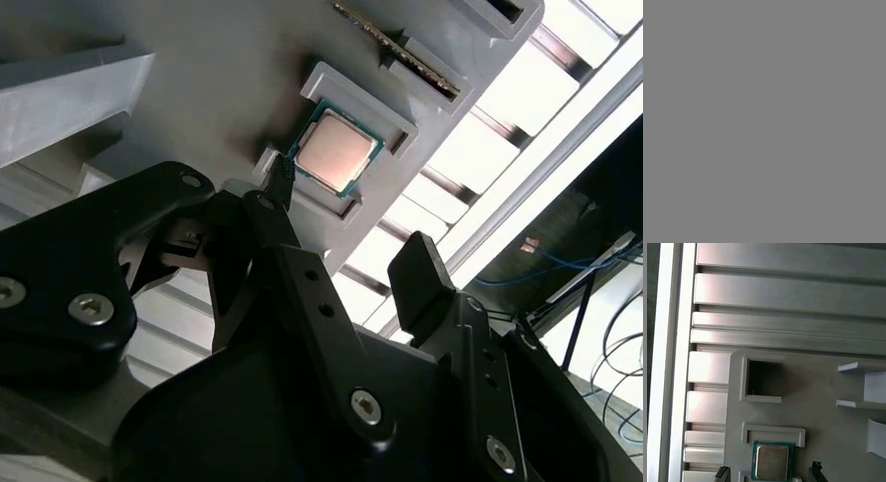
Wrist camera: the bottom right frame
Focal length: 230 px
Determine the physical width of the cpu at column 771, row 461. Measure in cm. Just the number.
3.6

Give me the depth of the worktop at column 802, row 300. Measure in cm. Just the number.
23.0

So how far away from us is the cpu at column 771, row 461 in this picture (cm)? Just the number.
20.6

